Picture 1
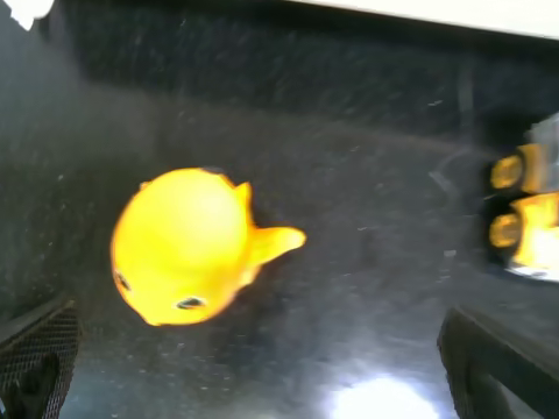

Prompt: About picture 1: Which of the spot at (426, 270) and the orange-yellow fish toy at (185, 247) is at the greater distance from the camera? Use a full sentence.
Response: Looking at the spot at (426, 270) and the orange-yellow fish toy at (185, 247), the one further back is the spot at (426, 270).

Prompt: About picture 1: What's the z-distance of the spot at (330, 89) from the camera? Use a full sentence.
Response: The distance between the lens and the spot at (330, 89) is 316 mm.

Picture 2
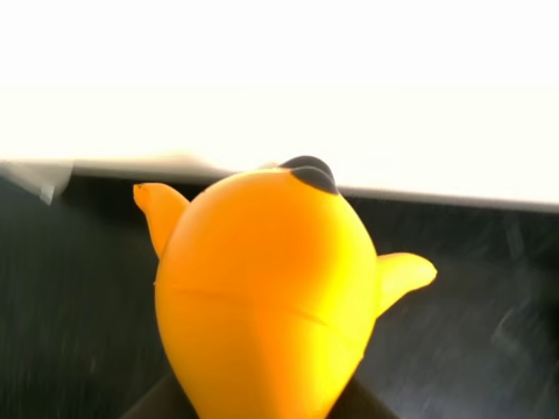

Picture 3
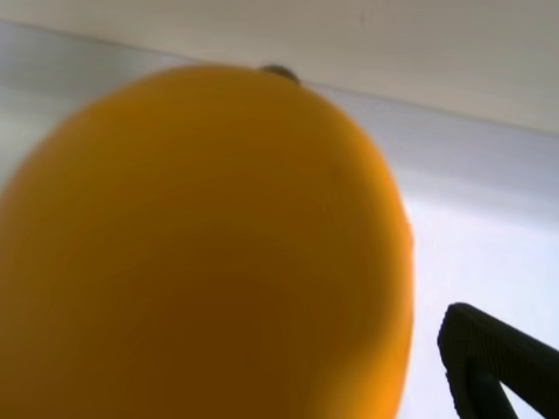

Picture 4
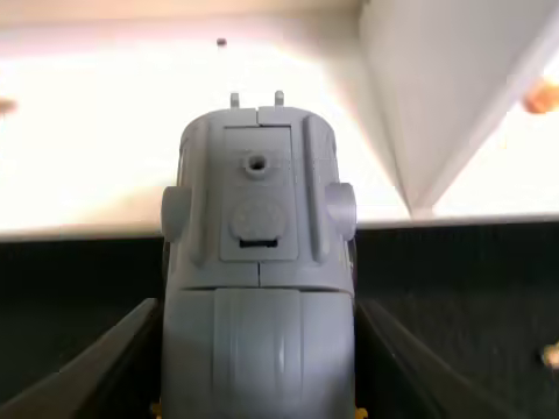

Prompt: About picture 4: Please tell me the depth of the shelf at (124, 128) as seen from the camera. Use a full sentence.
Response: By my estimate, the shelf at (124, 128) is 247 mm from the camera.

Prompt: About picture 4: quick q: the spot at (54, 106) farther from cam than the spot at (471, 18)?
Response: Yep

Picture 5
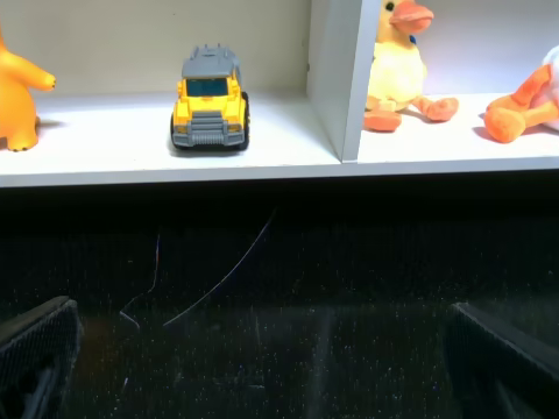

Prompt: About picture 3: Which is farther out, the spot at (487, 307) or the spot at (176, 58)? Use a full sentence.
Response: Comparing the spot at (176, 58) and the spot at (487, 307), the more distant object is the spot at (176, 58).

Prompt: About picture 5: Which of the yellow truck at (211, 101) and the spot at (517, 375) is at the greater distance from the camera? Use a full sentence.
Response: Seen from the camera, of the yellow truck at (211, 101) and the spot at (517, 375) the further one is the yellow truck at (211, 101).

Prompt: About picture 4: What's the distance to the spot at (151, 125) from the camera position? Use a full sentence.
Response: The photo places the spot at (151, 125) at a depth of 250 mm.

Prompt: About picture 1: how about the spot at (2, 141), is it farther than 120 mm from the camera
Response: Yep

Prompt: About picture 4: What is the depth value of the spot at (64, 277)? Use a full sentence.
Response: Along the camera's viewing axis, the spot at (64, 277) is 289 mm out.

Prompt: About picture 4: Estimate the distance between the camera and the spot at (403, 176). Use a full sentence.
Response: Along the camera's viewing axis, the spot at (403, 176) is 241 mm out.

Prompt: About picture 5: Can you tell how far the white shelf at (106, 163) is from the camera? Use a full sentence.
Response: The range from the camera to the white shelf at (106, 163) is 291 mm.

